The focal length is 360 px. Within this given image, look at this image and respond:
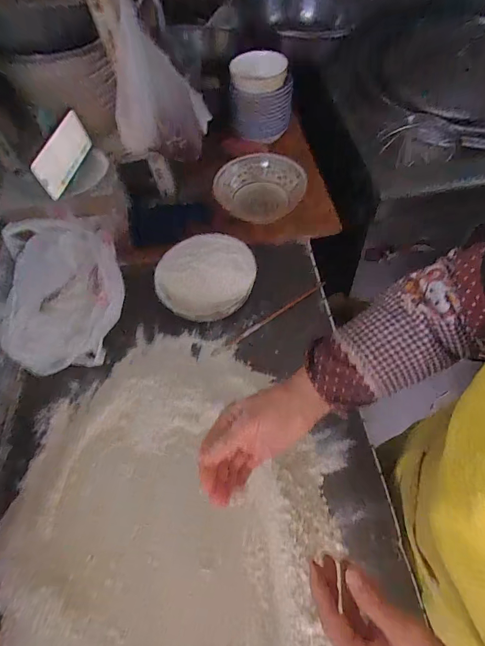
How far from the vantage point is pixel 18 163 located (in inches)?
28.58

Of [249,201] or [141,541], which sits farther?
[249,201]

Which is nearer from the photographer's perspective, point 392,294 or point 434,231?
point 392,294

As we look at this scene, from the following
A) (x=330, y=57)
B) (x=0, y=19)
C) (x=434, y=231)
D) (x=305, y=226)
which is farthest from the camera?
(x=330, y=57)

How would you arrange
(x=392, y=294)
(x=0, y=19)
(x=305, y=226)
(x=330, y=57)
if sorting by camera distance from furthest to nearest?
1. (x=330, y=57)
2. (x=305, y=226)
3. (x=0, y=19)
4. (x=392, y=294)

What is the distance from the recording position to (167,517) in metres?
0.51

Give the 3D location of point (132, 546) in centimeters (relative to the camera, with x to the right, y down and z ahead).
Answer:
(-15.1, 30.8, 49.6)

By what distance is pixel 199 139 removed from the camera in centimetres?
75.1

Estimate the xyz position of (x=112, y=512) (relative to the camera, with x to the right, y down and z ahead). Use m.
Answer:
(-0.187, 0.273, 0.520)

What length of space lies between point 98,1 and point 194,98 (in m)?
0.21

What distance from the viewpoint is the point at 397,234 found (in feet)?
3.33

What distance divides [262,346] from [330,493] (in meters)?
0.27

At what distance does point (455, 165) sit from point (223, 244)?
723 millimetres

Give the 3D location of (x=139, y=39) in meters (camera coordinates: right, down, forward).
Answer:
(-0.169, -0.466, 0.608)

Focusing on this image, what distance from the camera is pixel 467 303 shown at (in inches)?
13.90

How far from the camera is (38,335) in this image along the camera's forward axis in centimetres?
62.0

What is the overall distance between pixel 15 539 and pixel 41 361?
266mm

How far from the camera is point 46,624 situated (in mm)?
446

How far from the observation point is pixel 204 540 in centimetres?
49.7

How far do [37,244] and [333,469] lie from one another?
0.66m

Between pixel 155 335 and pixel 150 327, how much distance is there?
19 millimetres

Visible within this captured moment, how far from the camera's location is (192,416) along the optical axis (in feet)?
1.86

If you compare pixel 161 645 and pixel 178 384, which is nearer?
pixel 161 645
